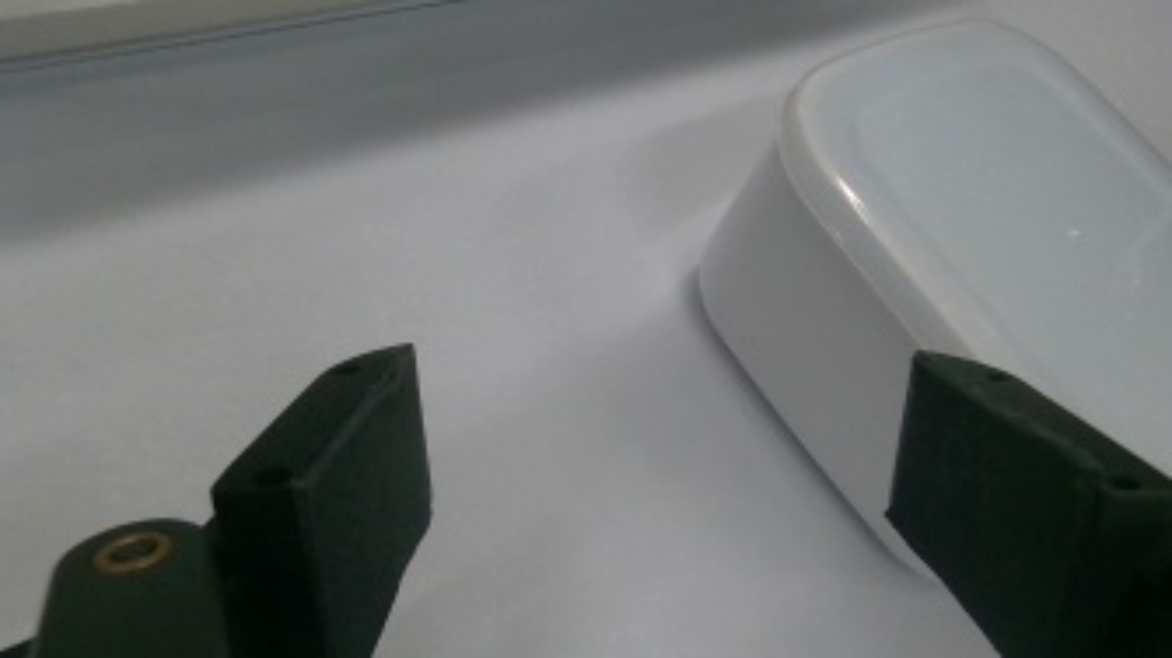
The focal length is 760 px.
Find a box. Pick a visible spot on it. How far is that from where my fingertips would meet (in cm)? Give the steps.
Where the fingertips would meet: at (681, 463), depth ≈ 11.2 cm
Box: at (1026, 299), depth ≈ 15.6 cm
Ahead = object depth − fingertip depth = 15.6 − 11.2 = 4.4 cm
Right of the fingertips ≈ 7.6 cm
Down from the fingertips ≈ -3.1 cm
Straight-line distance = √(ahead² + right² + down²) = √(4.4² + 7.6² + (-3.1)²) = 9.3 cm
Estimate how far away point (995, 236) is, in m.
0.162
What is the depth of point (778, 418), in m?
0.200
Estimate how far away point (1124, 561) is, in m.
0.074
